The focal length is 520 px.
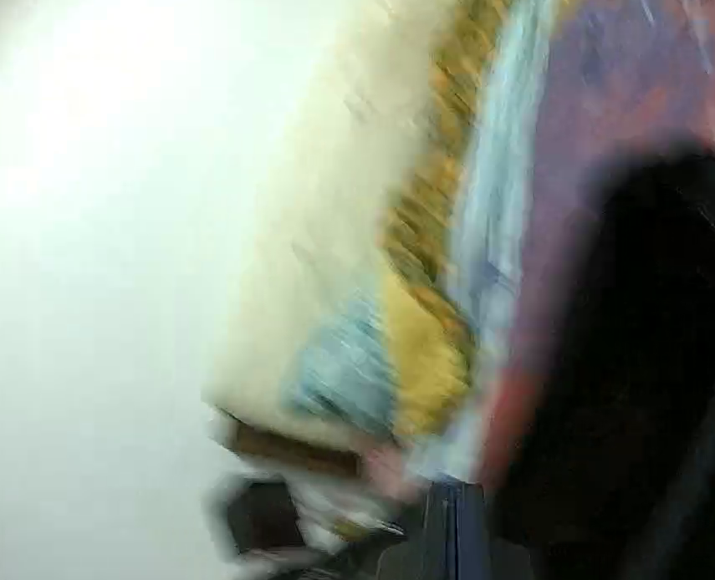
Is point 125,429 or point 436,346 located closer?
point 436,346

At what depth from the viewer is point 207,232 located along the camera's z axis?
4.877 ft

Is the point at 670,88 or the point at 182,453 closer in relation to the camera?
the point at 670,88

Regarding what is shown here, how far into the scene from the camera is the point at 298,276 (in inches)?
50.19

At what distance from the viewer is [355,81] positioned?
1391 millimetres

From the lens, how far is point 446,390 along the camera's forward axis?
81.5 cm

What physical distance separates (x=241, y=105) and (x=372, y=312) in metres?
0.898

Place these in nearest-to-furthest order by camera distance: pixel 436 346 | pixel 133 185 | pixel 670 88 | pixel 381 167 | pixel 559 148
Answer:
pixel 670 88
pixel 559 148
pixel 436 346
pixel 381 167
pixel 133 185

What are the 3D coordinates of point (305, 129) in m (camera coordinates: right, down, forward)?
(-0.153, -0.444, 1.380)

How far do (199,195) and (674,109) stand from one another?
1.343m

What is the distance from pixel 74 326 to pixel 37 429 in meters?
0.376

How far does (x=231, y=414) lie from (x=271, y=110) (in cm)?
91.9

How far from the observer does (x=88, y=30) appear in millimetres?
1639

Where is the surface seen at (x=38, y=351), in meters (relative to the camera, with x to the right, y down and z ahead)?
(-1.062, 0.153, 1.450)

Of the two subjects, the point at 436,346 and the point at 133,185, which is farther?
the point at 133,185

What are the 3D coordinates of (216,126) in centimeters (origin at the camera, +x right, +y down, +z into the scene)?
(-46.0, -52.4, 154.5)

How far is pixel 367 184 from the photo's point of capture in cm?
130.1

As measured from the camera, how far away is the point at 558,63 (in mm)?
843

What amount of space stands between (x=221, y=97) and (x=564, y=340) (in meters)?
1.623

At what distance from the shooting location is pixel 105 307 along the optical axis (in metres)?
1.465

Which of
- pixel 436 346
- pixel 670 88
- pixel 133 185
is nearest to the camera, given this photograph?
pixel 670 88

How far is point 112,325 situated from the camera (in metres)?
1.460

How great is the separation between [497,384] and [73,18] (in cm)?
211.1
